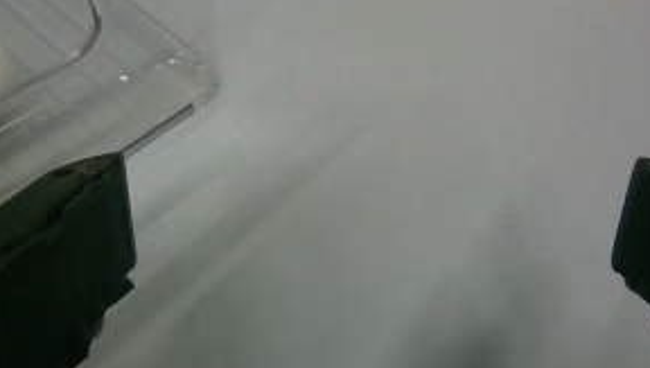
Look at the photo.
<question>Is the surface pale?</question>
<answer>Yes, it is.</answer>
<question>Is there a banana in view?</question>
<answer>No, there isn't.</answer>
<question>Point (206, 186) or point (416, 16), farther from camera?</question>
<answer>point (416, 16)</answer>
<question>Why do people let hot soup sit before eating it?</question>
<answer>They let it cool so that it doesn't burn their mouth.</answer>
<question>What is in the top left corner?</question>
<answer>A clear plastic object, maybe a container or lid.</answer>
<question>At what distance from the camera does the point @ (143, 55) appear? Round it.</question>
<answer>15 cm</answer>
